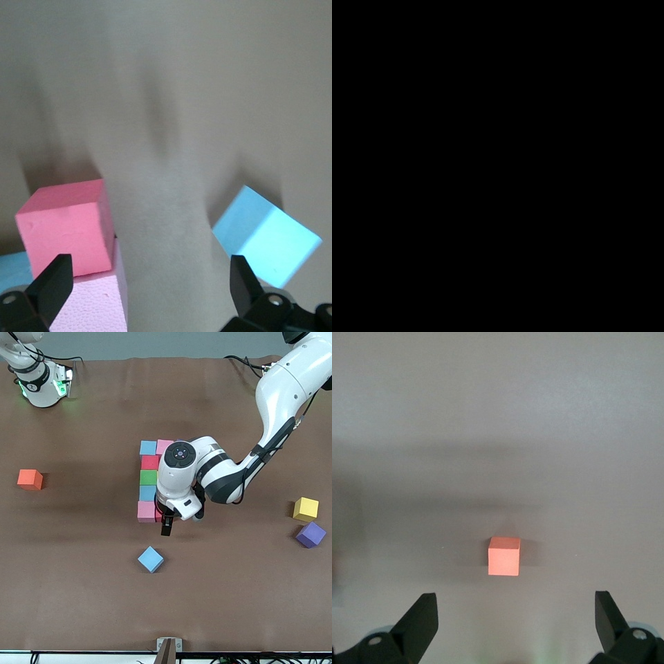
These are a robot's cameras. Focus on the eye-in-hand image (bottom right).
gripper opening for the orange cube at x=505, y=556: 64mm.
